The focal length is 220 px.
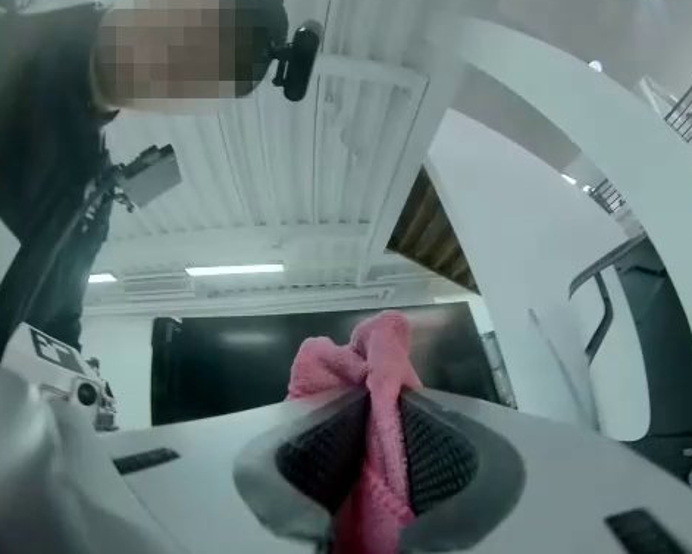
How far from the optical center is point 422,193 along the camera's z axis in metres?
2.095

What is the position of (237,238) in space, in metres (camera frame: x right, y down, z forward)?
(-1.270, -0.440, 2.498)

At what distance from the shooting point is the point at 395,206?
7.062ft

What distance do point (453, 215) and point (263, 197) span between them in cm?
183.0

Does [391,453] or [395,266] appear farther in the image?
[395,266]

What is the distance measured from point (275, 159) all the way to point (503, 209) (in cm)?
195.5

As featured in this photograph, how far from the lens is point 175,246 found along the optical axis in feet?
7.785

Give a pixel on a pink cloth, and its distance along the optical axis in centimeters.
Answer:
(373, 360), 9.9 centimeters

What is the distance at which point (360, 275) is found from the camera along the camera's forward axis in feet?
11.040

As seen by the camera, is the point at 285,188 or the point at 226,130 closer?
the point at 226,130

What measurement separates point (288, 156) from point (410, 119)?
42.13 inches

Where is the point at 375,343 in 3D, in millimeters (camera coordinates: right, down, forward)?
(13, 31, 102)

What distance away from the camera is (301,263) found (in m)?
3.382

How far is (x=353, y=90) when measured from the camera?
136.6 centimetres

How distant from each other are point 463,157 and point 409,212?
84.9 centimetres

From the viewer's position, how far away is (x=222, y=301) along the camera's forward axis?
3.477 meters

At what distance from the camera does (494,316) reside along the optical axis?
3.398ft

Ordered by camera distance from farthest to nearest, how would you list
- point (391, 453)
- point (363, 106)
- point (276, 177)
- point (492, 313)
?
point (276, 177) → point (363, 106) → point (492, 313) → point (391, 453)
